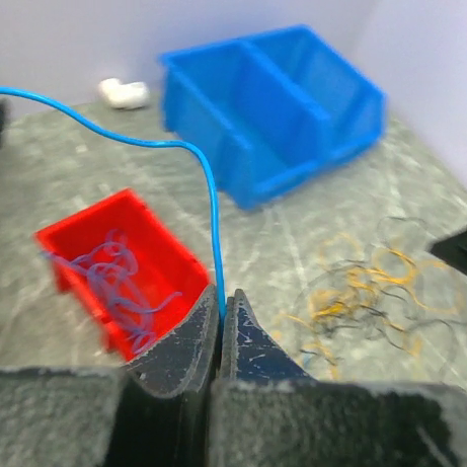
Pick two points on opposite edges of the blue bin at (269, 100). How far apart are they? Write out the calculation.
True size ≈ 24.9 cm
Edges: (237, 38), (309, 178)
Apparent size = sqrt((309 - 237)^2 + (178 - 38)^2) = 157 px
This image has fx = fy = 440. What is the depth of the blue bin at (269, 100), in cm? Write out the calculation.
Distance from the camera = focal length * true size / apparent size = 440 * 24.9 / 157 = 69.8 cm
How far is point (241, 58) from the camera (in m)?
0.69
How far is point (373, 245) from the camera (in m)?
0.67
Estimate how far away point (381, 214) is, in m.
0.71
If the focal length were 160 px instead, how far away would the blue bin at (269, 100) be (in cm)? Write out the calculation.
Distance from the camera = focal length * true size / apparent size = 160 * 24.9 / 157 = 25.4 cm
